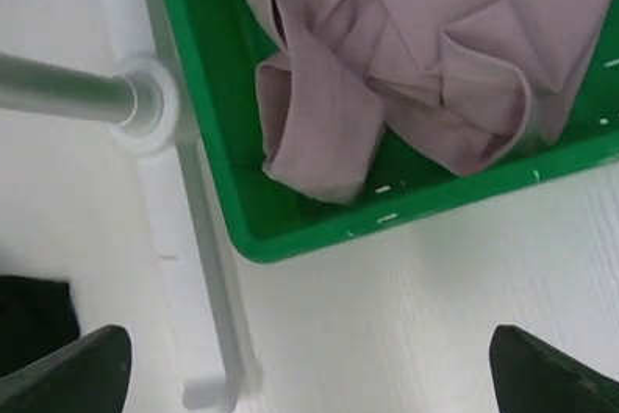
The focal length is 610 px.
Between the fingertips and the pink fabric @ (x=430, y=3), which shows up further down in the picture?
The fingertips.
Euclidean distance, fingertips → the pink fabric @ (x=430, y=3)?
0.204 m.
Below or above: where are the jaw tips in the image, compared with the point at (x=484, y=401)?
Above.
